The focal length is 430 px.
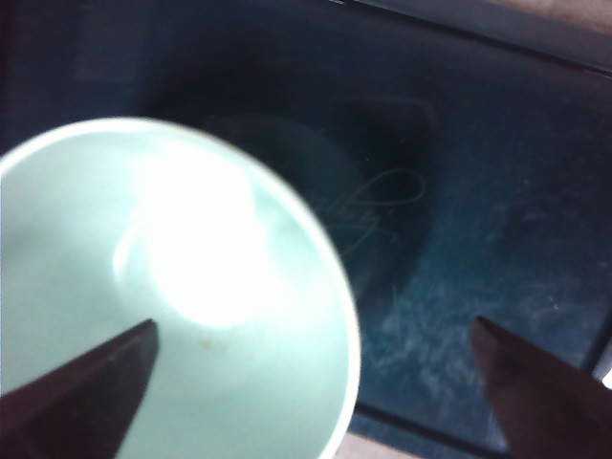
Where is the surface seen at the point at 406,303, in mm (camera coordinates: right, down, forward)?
(35, 28, 163)

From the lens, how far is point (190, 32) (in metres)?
0.153

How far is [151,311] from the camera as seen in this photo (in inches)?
7.04

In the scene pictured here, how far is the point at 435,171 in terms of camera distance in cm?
15.1

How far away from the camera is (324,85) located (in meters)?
0.150

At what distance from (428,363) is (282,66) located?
0.123 metres

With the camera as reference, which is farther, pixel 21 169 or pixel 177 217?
pixel 177 217

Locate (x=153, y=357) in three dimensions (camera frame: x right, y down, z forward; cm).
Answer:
(-4.5, 3.7, 12.3)

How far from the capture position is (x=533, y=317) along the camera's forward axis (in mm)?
157

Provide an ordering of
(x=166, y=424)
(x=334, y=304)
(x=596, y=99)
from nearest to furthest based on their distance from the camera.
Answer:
(x=334, y=304)
(x=596, y=99)
(x=166, y=424)

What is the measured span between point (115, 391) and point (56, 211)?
0.223 ft

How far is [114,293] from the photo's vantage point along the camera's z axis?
0.171 metres

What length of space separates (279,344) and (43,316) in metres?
0.083

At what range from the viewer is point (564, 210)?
14.7 centimetres

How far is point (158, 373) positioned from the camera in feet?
0.581

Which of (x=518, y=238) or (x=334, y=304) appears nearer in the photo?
(x=334, y=304)

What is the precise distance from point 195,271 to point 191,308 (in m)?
0.017
